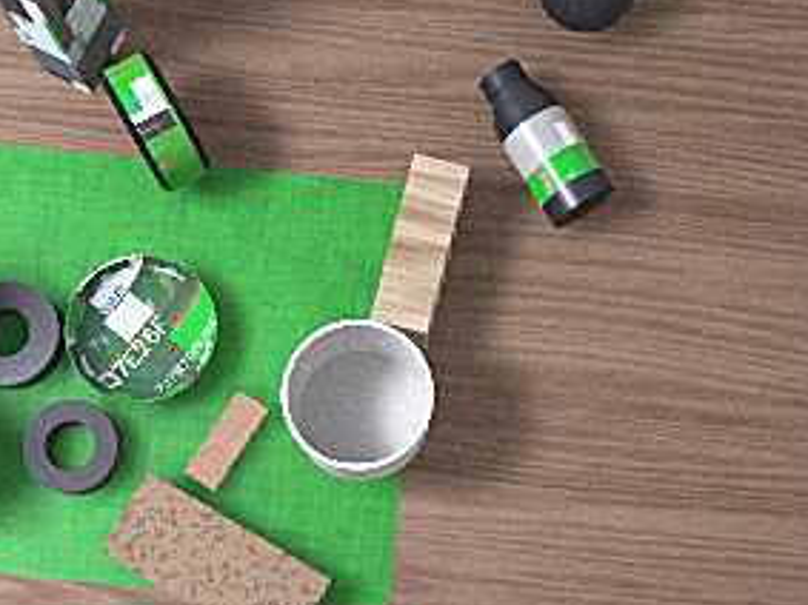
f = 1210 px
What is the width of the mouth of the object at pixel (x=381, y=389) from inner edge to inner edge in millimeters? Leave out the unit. 84
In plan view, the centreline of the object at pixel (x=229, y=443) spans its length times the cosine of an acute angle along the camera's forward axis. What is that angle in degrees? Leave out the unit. 32
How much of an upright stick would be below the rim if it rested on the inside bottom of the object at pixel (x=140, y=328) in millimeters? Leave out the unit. 21
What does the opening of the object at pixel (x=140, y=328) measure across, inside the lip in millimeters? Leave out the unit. 94
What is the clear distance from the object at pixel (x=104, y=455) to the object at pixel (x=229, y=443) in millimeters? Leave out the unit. 43
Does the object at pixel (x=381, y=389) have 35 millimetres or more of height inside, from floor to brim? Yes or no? yes
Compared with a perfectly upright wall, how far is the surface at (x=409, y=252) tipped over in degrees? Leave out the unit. 90
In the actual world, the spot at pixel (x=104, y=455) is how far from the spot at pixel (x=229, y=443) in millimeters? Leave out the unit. 79
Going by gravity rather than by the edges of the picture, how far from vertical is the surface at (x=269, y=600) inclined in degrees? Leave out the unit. 90
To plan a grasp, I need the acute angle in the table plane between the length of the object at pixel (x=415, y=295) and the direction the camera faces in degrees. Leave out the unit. 14
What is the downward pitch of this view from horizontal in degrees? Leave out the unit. 76
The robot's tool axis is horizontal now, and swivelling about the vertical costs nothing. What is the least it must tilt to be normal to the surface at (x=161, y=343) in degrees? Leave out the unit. 90
